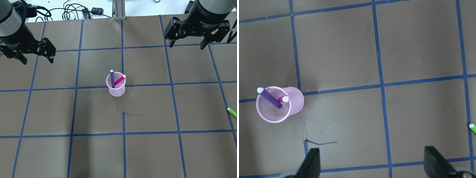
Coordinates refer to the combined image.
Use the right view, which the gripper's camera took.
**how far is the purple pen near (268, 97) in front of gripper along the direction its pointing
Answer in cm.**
approximately 25.9 centimeters

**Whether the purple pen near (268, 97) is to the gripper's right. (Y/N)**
N

